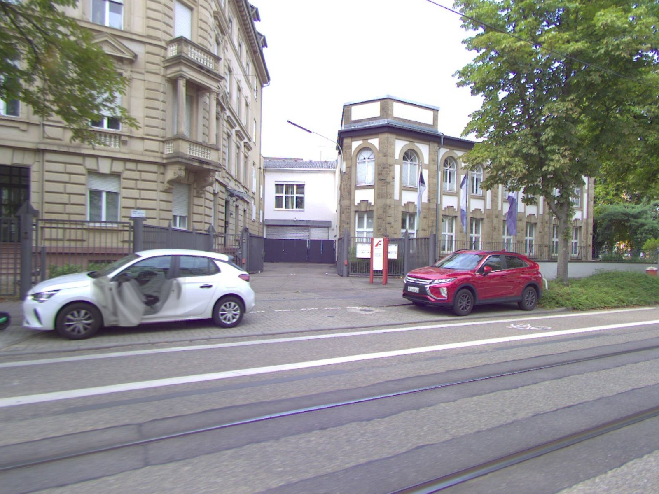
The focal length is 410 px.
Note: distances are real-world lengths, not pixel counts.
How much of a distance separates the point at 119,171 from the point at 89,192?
4.92ft

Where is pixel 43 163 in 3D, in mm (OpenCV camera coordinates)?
(-10507, -2955, 14714)

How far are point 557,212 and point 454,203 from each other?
11.7m

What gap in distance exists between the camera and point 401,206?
918 inches

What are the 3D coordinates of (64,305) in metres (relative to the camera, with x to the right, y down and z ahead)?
(-4.32, 0.91, 6.53)

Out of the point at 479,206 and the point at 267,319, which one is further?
the point at 479,206

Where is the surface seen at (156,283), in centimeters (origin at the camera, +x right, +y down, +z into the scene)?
(-310, 63, 722)

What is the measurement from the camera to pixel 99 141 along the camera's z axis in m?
8.34

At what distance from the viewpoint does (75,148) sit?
15145 millimetres

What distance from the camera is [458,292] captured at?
10.4 metres

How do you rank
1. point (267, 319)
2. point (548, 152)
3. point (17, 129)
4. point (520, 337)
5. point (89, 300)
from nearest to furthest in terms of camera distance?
point (89, 300) < point (520, 337) < point (267, 319) < point (548, 152) < point (17, 129)

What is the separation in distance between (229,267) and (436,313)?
5.27m

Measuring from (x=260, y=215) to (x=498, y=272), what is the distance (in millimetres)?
30264

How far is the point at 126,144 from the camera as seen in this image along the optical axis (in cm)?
1615

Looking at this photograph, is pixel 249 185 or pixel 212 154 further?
pixel 249 185

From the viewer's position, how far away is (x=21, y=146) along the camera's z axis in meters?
14.5

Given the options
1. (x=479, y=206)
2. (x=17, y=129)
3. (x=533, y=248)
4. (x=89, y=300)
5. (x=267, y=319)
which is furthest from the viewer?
(x=533, y=248)

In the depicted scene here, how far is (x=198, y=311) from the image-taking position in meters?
7.63

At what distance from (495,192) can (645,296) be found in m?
13.5

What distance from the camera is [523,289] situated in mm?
11888

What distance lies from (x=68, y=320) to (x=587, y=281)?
50.3 feet

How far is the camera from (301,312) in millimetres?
9363

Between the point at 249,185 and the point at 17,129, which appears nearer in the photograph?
the point at 17,129
